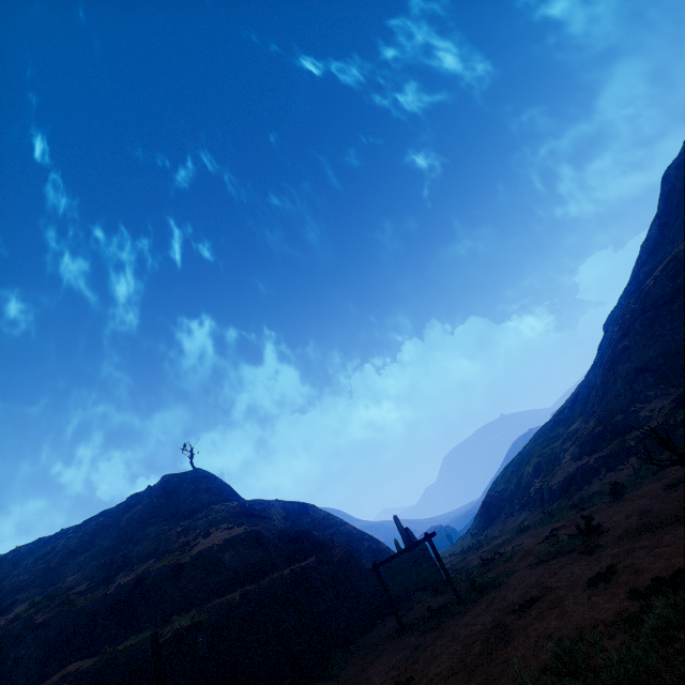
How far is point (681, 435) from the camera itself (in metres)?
16.4

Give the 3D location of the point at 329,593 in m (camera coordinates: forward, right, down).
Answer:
(16.05, -0.63, 11.76)

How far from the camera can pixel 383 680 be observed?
7.93 m

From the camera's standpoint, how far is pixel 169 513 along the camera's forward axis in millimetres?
35062

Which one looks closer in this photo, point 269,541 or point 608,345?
point 269,541

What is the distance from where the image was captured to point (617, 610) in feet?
17.0

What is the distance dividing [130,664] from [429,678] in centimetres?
1138

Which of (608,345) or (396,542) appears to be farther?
(608,345)

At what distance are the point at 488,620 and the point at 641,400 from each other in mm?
22372

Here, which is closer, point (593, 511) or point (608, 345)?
point (593, 511)

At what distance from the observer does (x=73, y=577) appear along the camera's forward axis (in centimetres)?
2545

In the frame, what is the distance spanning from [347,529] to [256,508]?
40.4 ft

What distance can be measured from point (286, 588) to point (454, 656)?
10495mm

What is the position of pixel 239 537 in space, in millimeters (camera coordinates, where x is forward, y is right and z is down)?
(19875, -5994, 11335)

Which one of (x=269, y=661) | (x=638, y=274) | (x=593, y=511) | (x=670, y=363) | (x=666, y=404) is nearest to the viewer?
(x=269, y=661)

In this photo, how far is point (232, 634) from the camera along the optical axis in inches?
500

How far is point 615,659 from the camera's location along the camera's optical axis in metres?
3.76

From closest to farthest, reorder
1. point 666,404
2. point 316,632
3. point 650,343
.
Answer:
point 316,632 → point 666,404 → point 650,343

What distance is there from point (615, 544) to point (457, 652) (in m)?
4.87

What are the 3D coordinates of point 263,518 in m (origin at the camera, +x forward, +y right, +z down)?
(27.88, -6.40, 14.33)

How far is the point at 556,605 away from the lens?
6.82 metres

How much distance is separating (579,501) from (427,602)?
10.9m

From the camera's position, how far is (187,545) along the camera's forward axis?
75.0ft
